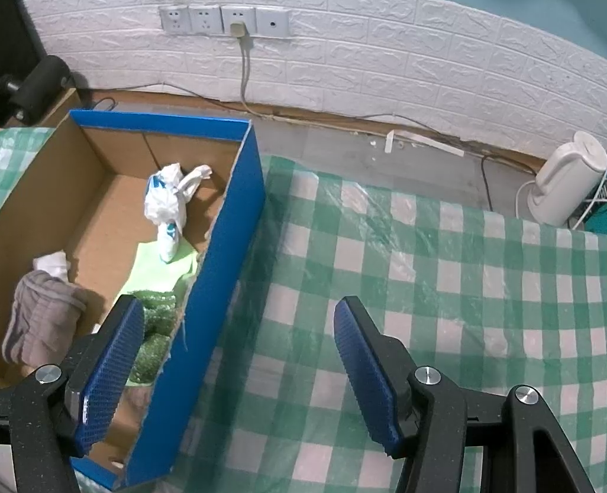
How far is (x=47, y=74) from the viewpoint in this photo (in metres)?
0.795

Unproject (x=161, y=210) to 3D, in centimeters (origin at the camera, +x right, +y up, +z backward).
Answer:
(-13.3, 3.3, -32.4)

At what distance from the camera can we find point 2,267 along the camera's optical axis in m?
0.273

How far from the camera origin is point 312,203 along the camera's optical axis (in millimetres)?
392

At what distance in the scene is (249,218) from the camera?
35.0 cm

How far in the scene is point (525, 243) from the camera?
390 mm

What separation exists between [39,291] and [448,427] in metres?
0.346

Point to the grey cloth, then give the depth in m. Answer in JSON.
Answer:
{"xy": [42, 320], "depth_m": 0.268}

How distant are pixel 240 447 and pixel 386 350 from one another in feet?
0.796

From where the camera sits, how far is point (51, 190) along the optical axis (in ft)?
1.074

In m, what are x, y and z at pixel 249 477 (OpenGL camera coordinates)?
(-0.036, -0.198, -0.264)

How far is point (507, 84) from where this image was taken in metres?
0.738

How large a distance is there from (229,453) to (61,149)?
1.175ft

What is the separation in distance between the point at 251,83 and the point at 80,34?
1.820 feet

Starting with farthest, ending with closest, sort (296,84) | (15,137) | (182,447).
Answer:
(296,84), (15,137), (182,447)

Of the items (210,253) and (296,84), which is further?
(296,84)

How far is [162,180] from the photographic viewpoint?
1.163 feet

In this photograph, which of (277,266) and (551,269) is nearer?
(277,266)

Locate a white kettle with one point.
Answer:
[566,178]
